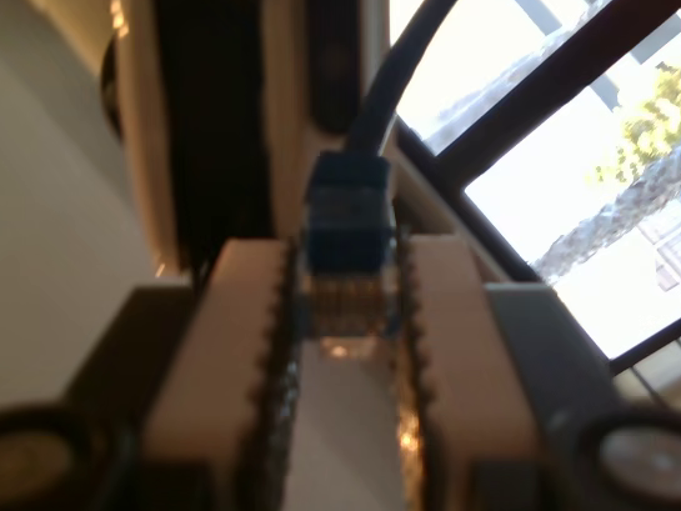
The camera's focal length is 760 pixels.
So which is further, the surface at x=637, y=280 or the surface at x=472, y=472?

The surface at x=637, y=280

Please tell me whether the surface at x=481, y=425 or the surface at x=647, y=93 is farther from the camera.

The surface at x=647, y=93

How far is the surface at x=454, y=166 from where the picture was taken?

Approx. 246 centimetres

